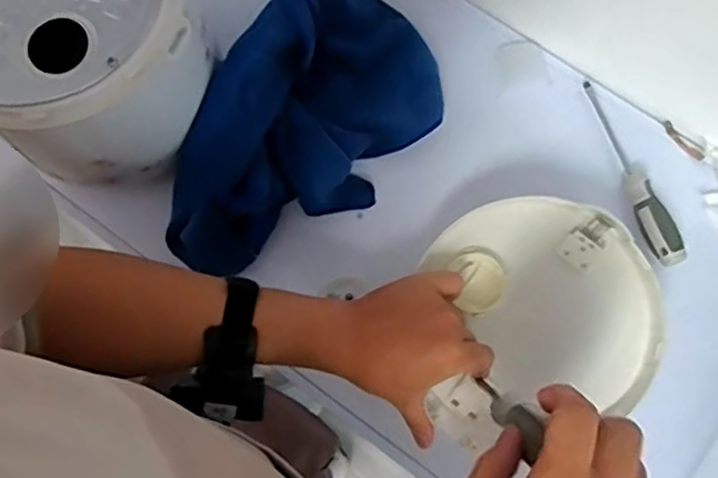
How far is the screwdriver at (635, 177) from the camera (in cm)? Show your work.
Edges: (585, 80), (677, 264)
Real size parallel to the image plane: about 18.8 cm
Size in pixels = sqrt((677 - 585)^2 + (264 - 80)^2) = 206 px
Focal length: about 650 px
Distance = focal length * real size / size in pixels = 650 * 18.8 / 206 = 59.3 cm
